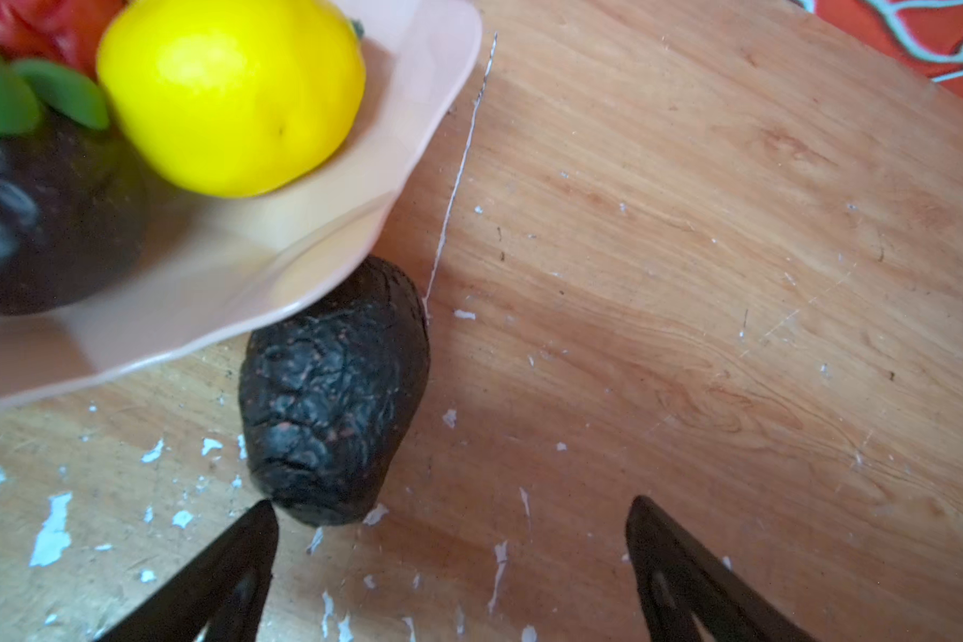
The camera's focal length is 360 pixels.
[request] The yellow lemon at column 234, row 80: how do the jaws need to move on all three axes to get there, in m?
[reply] 0.065 metres left, 0.097 metres up and 0.059 metres forward
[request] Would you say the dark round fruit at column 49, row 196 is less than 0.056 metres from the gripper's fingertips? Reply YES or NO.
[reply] NO
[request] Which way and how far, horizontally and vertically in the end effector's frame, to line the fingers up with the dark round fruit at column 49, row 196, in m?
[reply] 0.102 metres left and 0.072 metres up
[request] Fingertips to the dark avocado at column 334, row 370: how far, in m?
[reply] ~0.049 metres
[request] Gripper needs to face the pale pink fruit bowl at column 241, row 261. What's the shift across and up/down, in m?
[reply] 0.077 metres left and 0.046 metres up
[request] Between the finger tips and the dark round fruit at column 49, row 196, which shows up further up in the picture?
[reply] the dark round fruit at column 49, row 196
